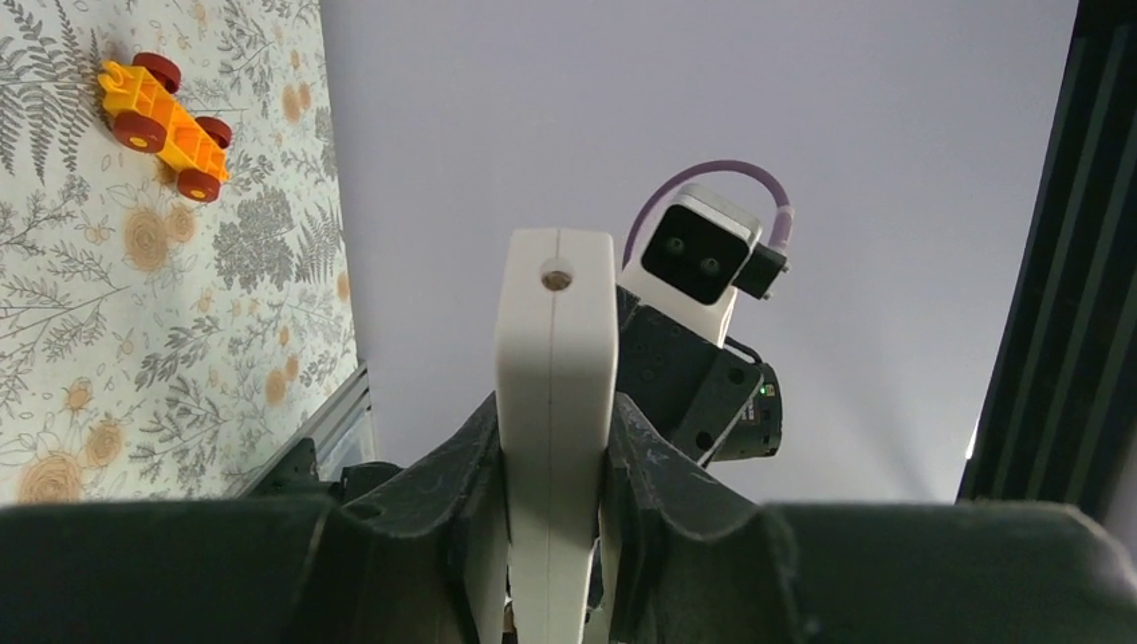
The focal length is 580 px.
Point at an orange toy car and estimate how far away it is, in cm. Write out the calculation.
Location: (156, 128)
Edge pixels: (106, 61), (224, 180)
Apparent span = √((224 − 106)² + (180 − 61)²) = 168 px
Real span ≈ 11.0 cm
Depth = focal length × real span ÷ apparent span = 580 × 11.0 ÷ 168 = 38.0 cm
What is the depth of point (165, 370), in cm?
42.1
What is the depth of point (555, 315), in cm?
9.7
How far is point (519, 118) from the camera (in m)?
0.757
